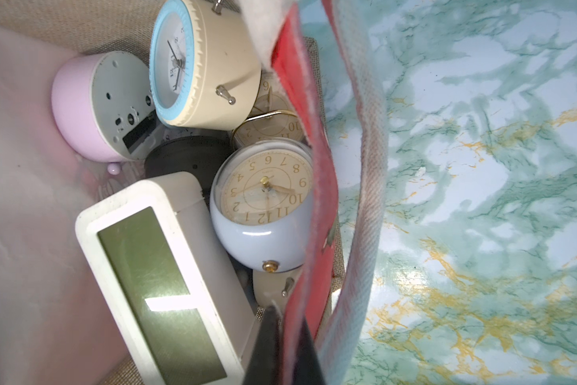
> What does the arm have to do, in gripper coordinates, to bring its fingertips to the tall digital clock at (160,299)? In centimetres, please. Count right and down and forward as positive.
-6.6, 5.0, 5.0
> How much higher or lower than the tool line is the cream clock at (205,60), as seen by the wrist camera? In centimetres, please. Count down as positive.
-7.2
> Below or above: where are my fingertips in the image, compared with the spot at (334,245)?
below
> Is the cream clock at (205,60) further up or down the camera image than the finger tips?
up
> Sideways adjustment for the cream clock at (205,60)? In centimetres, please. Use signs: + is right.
-3.9
